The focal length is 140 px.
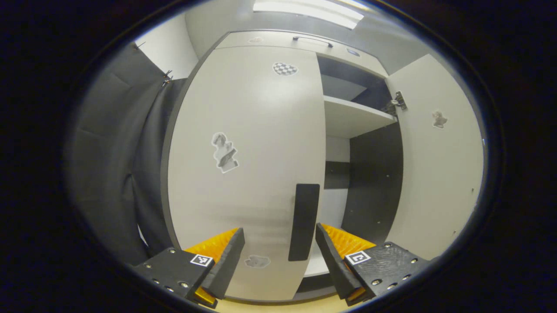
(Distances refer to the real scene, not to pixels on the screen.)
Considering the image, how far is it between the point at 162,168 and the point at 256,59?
0.298m

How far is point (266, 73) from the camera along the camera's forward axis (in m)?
0.213

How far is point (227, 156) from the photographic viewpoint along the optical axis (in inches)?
7.50

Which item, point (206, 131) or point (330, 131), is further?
point (330, 131)

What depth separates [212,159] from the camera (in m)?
0.188

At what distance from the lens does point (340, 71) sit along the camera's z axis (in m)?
0.294

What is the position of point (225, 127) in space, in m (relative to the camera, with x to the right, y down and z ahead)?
(-0.079, -0.052, 0.195)

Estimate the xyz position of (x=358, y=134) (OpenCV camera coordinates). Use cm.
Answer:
(28.6, -9.6, 43.0)

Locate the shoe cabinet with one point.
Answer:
(304, 39)

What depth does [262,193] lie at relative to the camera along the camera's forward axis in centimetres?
18.9

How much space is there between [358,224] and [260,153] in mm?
472

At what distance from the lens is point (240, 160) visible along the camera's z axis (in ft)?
0.628

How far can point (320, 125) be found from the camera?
0.685ft

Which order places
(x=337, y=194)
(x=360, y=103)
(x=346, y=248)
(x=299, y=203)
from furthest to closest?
1. (x=337, y=194)
2. (x=360, y=103)
3. (x=299, y=203)
4. (x=346, y=248)

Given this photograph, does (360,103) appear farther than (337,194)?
No

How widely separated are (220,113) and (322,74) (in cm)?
32.1

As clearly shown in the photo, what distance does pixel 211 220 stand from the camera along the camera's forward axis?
0.581 feet

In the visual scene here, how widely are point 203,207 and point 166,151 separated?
0.125 meters

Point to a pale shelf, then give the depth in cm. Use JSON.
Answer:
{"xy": [352, 117], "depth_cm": 31.6}
